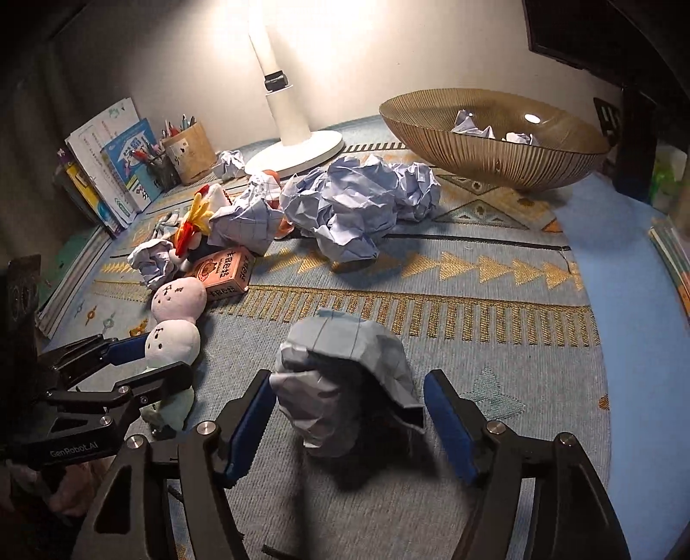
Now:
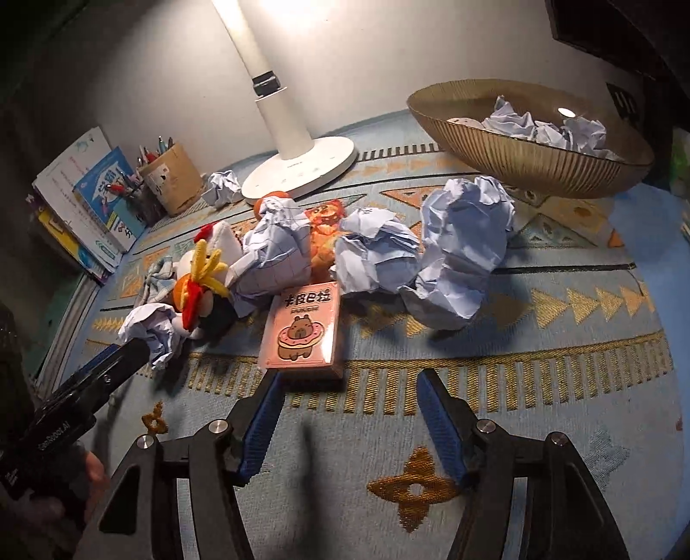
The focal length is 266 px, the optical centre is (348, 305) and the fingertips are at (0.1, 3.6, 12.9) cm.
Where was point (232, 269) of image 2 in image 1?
[215, 214]
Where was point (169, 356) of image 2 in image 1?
[162, 278]
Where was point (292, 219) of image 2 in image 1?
[268, 192]
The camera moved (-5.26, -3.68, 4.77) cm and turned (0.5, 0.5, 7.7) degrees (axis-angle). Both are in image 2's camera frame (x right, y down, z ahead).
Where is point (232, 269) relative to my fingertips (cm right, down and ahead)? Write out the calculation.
Same point in image 1: (215, 214)
Lens distortion: too large to triangulate
Depth by eye ~ 14.2 cm
Right of the camera ~ -6.7 cm
Down from the camera ~ -2.1 cm
From the fingertips = (right, down, depth) - fingertips = (-6.7, -2.1, 14.2) - (0.1, 3.6, 12.9) = (-6.8, -5.7, 1.3) cm
Is that point where the fingertips would close? no
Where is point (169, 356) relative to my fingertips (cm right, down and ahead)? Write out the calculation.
Same point in image 1: (162, 278)
Lens distortion: too large to triangulate
Depth by eye ~ 16.1 cm
Right of the camera ~ -13.1 cm
Down from the camera ~ 3.7 cm
From the fingertips = (right, down, depth) - fingertips = (-13.1, 3.7, 16.1) - (0.1, 3.6, 12.9) = (-13.2, 0.1, 3.2) cm
Is that point where the fingertips would close? no
